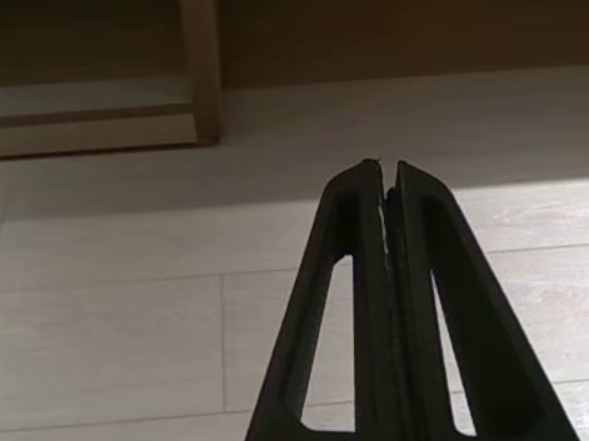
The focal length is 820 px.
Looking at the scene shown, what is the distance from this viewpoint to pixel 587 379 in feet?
2.891

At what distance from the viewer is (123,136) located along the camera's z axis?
1.156 metres

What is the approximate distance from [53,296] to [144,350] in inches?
5.70

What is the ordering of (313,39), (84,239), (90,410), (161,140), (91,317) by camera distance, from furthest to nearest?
(313,39) → (161,140) → (84,239) → (91,317) → (90,410)

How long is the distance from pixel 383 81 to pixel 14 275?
0.623 m

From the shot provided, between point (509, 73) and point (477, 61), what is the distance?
57mm

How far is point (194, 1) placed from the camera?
1019 mm

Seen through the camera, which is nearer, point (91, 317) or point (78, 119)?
point (91, 317)

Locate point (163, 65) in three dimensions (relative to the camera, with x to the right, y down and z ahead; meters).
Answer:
(-0.192, -0.229, 1.199)

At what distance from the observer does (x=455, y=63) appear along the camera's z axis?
4.275 feet

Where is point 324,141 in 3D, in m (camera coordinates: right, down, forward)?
(0.044, -0.115, 1.177)

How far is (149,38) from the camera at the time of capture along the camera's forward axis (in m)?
1.248

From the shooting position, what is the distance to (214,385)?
891 millimetres

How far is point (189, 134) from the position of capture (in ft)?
3.816

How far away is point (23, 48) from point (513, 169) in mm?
752

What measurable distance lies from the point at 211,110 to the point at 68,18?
0.339 metres

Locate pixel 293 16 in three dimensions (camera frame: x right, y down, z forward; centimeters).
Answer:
(-0.1, -35.5, 141.3)

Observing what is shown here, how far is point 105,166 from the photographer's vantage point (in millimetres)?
1150

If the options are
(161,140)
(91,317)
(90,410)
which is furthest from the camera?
(161,140)

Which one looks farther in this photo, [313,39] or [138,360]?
[313,39]

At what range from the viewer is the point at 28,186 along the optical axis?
44.45 inches

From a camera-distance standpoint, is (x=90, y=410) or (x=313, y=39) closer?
(x=90, y=410)

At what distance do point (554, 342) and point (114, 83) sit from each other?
2.279ft
